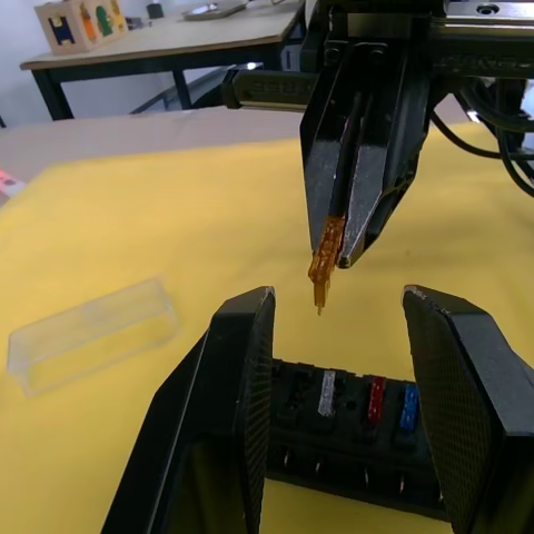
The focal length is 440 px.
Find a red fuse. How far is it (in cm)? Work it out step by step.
Position in the image: (379, 383)
Edge pixels: (373, 425), (379, 377)
Apparent size = √((379 − 373)² + (425 − 377)²) = 48 px
Actual size ≈ 1.9 cm
Depth = focal length × actual size / apparent size = 440 × 1.9 / 48 = 17.4 cm
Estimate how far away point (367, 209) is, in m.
0.115
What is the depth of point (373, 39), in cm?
13.8
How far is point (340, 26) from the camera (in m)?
0.139
